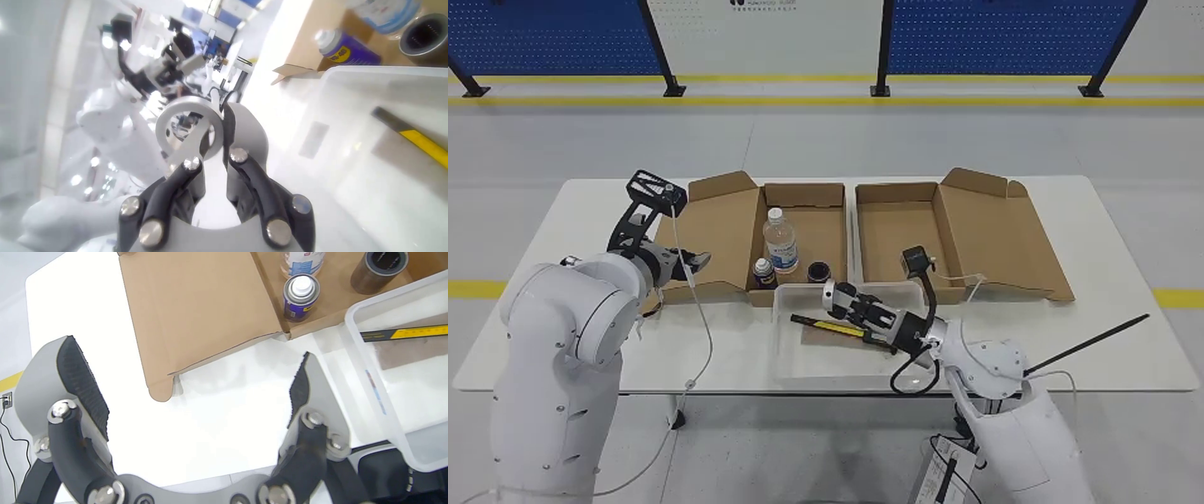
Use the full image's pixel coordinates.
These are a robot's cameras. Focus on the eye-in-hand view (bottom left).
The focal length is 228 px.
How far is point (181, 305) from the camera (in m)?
0.42
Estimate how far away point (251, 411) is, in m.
0.38
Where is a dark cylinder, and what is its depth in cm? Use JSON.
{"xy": [379, 268], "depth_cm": 30.6}
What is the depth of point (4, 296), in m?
1.93
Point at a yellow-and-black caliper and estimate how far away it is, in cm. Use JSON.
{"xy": [429, 330], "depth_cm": 30.5}
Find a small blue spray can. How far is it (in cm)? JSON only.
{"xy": [301, 298], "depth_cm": 28.4}
